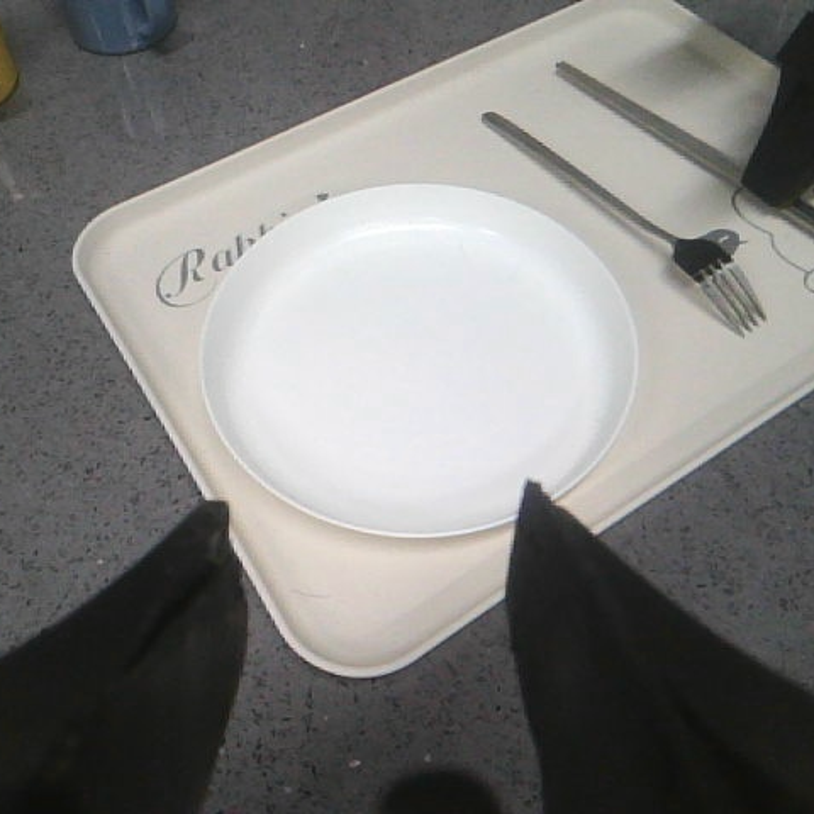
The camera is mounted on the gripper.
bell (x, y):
Not visible.
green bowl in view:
N.
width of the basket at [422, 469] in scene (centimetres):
Not in view.
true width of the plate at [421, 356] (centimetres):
18.2
